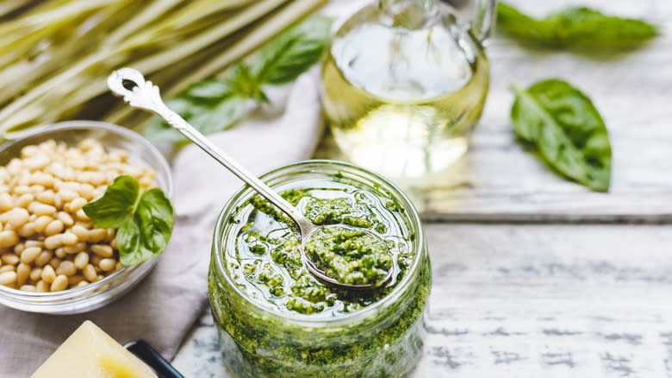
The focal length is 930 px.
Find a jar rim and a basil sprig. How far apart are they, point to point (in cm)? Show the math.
Jar rim: pixel (304, 317), depth ≈ 32.1 cm
Basil sprig: pixel (245, 81), depth ≈ 43.9 cm
Offset across the image ≈ 10.0 cm
Depth offset = 43.9 − 32.1 = 11.8 cm
Total distance = √(offset across the image² + depth offset²) = √(10.0² + 11.8²) = 15.5 cm
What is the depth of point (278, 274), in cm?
33.4
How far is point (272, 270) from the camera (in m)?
0.336
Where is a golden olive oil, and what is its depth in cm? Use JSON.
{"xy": [403, 95], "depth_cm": 39.3}
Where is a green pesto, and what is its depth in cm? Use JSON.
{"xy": [286, 265], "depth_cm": 33.6}
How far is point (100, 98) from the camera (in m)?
0.437
